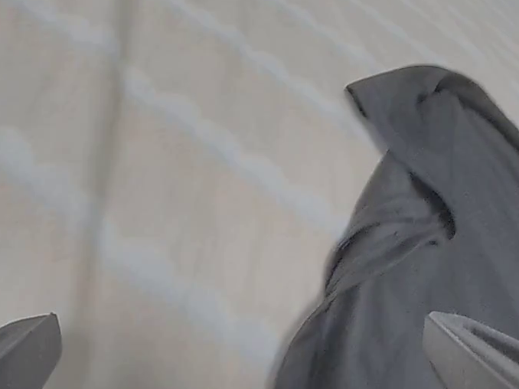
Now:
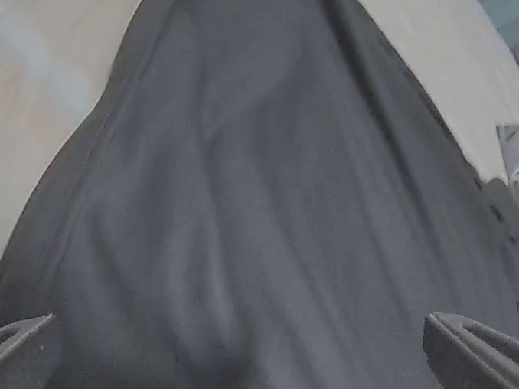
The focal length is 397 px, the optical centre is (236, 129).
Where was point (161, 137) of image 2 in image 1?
[354, 364]
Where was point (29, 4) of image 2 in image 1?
[206, 262]
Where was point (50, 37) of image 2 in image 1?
[234, 291]
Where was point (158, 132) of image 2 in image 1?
[350, 361]
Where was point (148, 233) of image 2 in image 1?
out of view
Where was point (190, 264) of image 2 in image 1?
out of view
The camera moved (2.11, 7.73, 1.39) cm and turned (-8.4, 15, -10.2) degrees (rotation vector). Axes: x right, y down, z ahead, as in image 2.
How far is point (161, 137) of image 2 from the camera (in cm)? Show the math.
Same point in image 1: (354, 364)
Lens distortion: too large to triangulate
Estimated depth: about 15.6 cm
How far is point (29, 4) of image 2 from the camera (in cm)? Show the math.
Same point in image 1: (206, 262)
Lens distortion: too large to triangulate
Estimated depth: about 14.8 cm
